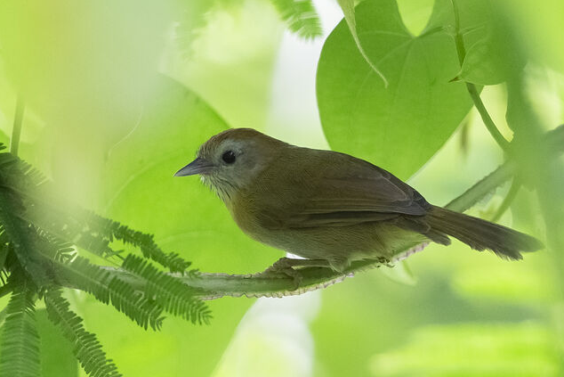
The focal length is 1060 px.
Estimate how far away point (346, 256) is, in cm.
38.3
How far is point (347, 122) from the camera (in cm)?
39.8
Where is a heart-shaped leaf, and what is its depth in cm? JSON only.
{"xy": [393, 105], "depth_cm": 39.5}
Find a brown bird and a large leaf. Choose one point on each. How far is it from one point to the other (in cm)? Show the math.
Brown bird: pixel (333, 205), depth ~ 38.6 cm
Large leaf: pixel (180, 232), depth ~ 40.1 cm
Offset in the image plane ~ 5.7 cm
Depth offset = 40.1 - 38.6 = 1.5 cm
Distance = sqrt(offset in the image plane**2 + depth offset**2) = sqrt(5.7**2 + 1.5**2) = 5.9 cm
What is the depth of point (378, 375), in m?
0.40
